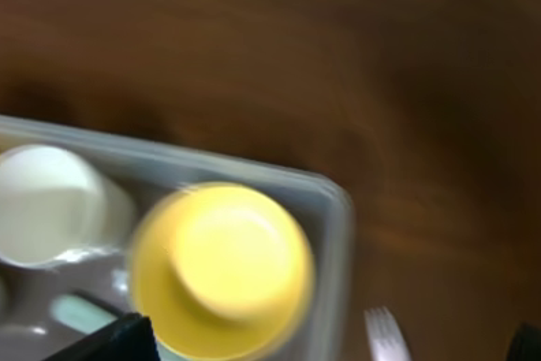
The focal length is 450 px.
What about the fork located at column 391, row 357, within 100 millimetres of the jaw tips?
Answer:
No
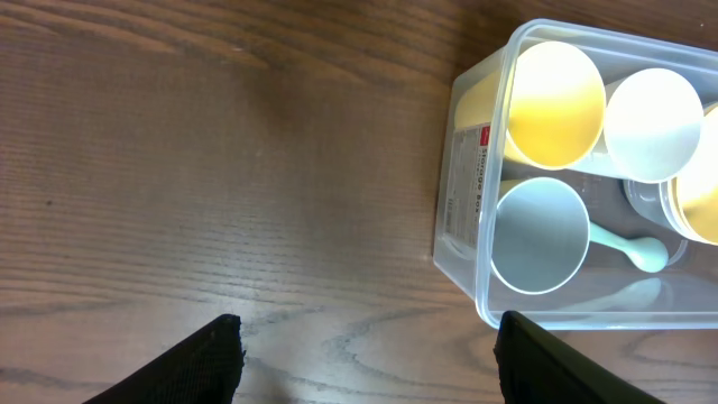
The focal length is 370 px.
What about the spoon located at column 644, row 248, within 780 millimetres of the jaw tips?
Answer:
Yes
